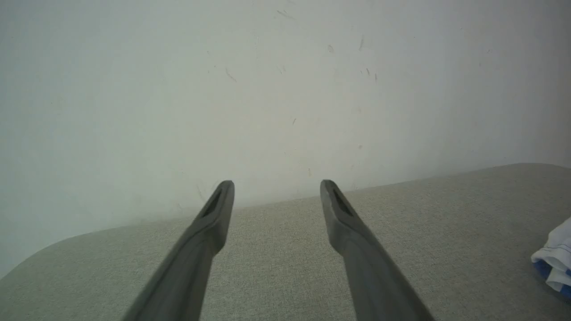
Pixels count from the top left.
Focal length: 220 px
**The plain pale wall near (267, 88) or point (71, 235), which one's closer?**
the plain pale wall near (267, 88)

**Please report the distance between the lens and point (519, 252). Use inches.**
around 8.9 inches

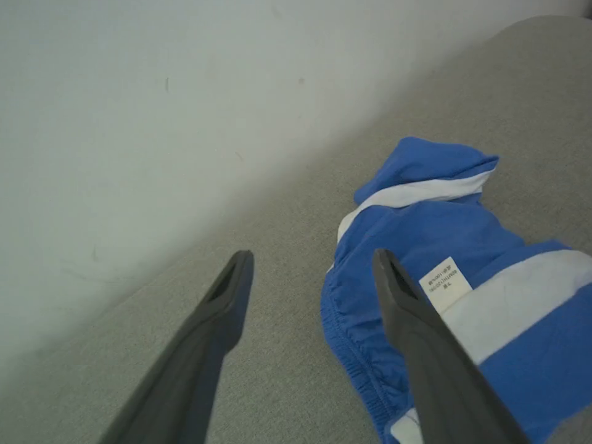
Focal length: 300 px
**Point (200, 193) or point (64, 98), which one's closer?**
point (64, 98)

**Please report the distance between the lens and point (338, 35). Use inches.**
around 14.4 inches

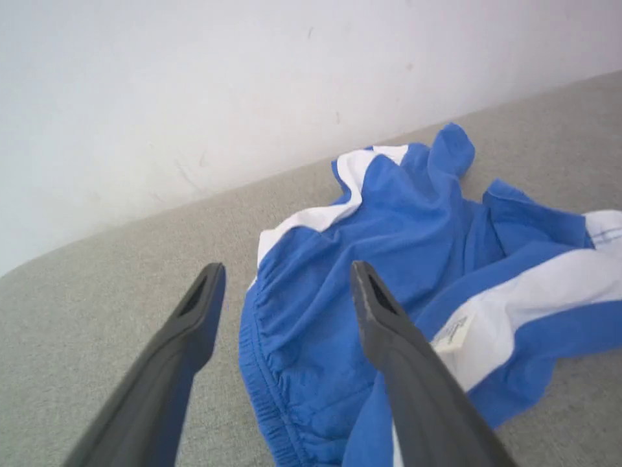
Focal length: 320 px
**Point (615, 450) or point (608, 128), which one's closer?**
point (615, 450)

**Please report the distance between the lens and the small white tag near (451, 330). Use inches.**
around 6.7 inches

